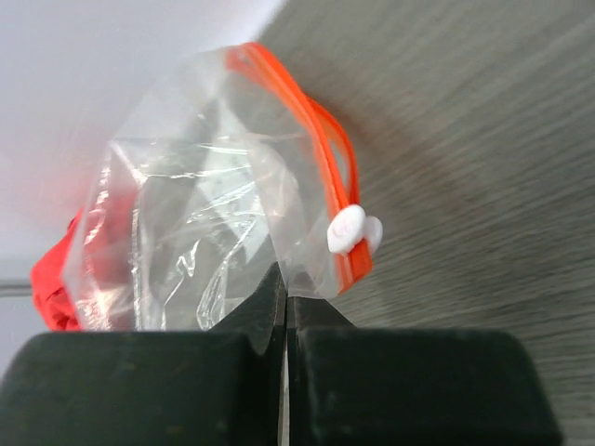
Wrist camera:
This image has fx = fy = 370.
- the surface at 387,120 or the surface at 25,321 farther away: the surface at 25,321
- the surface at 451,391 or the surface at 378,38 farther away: the surface at 378,38
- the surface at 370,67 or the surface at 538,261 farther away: the surface at 370,67
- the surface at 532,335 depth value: 0.124m
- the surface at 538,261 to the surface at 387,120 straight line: 0.092m
